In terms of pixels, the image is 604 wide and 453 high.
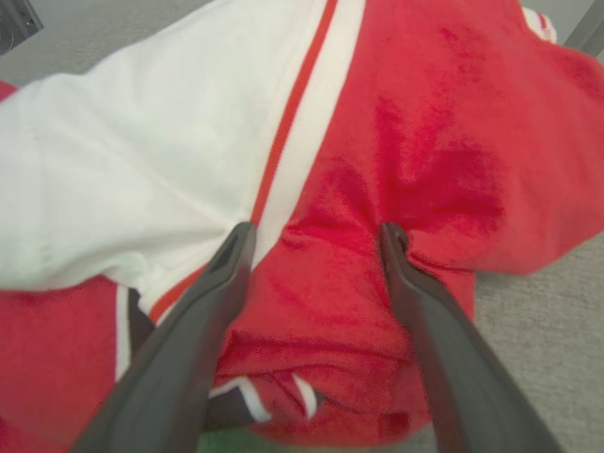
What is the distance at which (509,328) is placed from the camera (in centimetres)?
9.9

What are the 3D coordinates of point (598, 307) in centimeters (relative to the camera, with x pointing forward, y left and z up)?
(10.4, -10.4, -2.9)

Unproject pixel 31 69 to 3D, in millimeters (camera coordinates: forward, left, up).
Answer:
(149, 135, 78)

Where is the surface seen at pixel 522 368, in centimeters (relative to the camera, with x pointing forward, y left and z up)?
(9.3, -6.7, -4.3)

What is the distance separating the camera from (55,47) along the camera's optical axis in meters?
0.159

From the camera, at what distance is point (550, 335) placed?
0.322 feet

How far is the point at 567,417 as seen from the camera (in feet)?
0.285

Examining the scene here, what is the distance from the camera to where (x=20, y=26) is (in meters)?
0.521

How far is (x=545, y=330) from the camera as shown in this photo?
99 millimetres

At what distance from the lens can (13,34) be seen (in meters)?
0.526

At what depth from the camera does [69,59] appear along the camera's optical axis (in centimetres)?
15.5

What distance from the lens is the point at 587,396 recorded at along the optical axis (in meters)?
0.090
